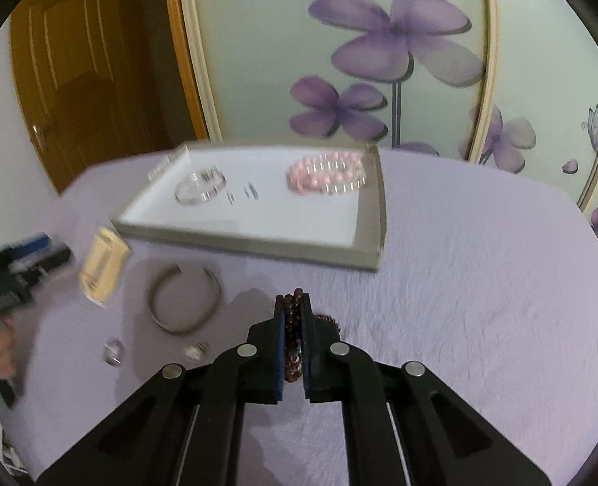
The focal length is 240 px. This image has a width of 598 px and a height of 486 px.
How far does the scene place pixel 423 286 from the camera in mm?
170

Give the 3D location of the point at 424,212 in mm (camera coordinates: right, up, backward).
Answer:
(131, 31, -227)

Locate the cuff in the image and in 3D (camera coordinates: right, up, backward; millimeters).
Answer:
(185, 300), at (-90, -46, -175)

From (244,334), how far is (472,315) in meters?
0.17

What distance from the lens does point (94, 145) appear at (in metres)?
0.95

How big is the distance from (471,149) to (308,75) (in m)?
0.52

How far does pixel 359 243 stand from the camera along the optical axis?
0.663 ft

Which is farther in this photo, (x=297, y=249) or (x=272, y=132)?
(x=272, y=132)

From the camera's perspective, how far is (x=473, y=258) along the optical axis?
0.597 feet

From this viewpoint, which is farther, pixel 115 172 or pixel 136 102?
pixel 136 102

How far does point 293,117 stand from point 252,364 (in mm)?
682

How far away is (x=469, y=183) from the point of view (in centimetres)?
26.5

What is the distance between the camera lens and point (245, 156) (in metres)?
0.33

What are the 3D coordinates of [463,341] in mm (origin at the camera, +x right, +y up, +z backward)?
(118, -70, -134)

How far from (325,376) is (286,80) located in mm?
676

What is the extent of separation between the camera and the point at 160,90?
4.715 ft

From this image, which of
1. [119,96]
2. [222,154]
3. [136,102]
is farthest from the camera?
[136,102]

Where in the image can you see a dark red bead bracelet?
(293, 340)

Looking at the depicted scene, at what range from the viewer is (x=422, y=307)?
0.16m
